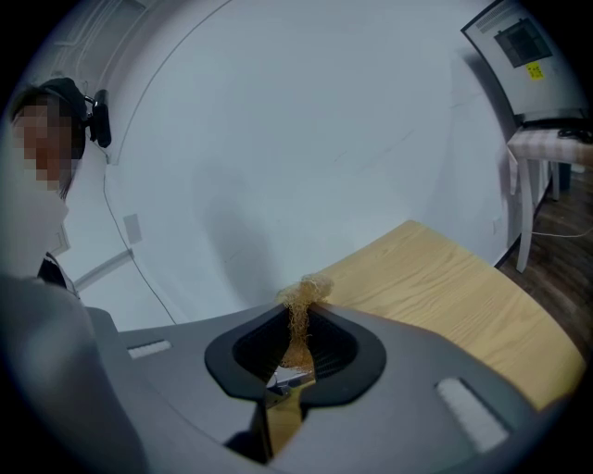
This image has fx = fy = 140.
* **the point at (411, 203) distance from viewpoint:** 0.394 m
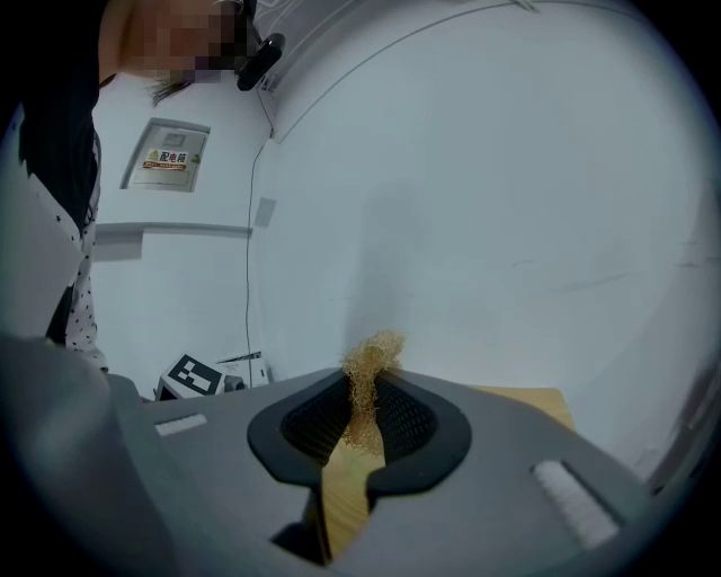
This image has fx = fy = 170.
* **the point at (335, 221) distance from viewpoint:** 0.627 m
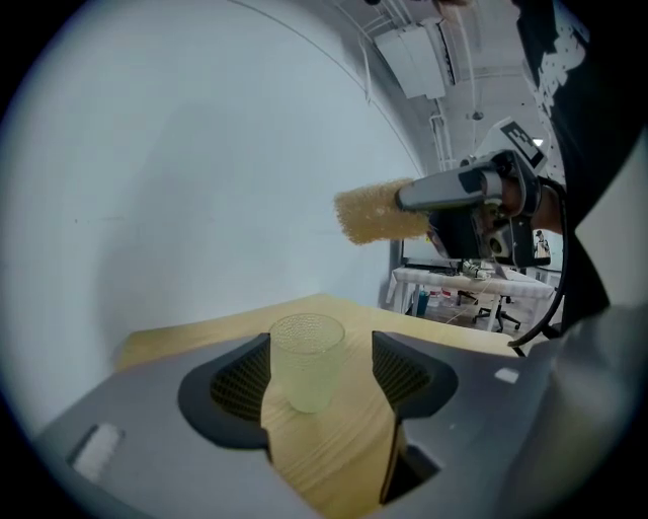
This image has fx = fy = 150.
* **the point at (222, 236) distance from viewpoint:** 0.339 m
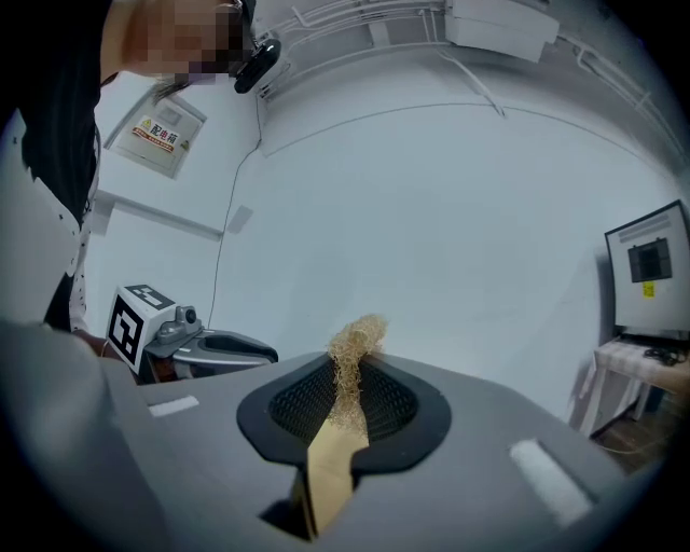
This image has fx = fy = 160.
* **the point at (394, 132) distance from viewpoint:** 0.708 m
